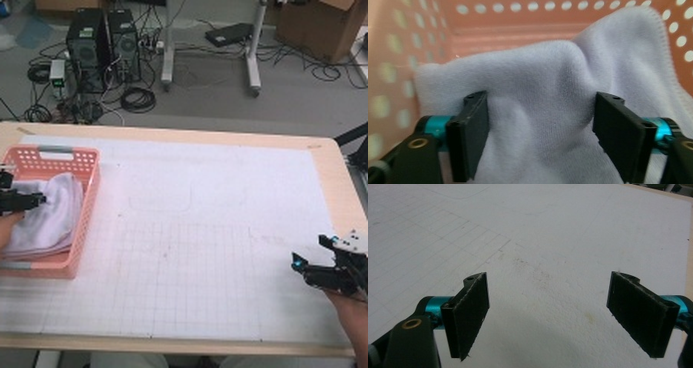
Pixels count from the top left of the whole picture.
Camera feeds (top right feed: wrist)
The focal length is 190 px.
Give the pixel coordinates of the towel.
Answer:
(543, 78)

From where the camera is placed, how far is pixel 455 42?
174mm

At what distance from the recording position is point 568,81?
102 mm

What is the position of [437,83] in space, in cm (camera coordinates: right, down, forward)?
(-4.6, -0.4, 9.2)

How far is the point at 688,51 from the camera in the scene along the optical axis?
0.547ft

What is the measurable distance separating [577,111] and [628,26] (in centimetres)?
7.9

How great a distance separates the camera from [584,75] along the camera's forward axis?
0.103 meters

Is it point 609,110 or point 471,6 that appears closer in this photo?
point 609,110

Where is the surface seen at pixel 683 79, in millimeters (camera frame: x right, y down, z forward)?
(134, -11, 170)

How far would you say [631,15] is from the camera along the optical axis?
13.6 centimetres

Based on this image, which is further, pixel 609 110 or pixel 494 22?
pixel 494 22

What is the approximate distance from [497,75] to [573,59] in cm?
4.0

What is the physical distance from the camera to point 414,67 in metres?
0.094

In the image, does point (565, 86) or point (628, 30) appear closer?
point (565, 86)

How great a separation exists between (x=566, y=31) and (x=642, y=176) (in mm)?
152

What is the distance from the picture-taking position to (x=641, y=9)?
0.453 feet

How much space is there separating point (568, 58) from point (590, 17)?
11.6 centimetres

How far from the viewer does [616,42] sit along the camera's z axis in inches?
5.40
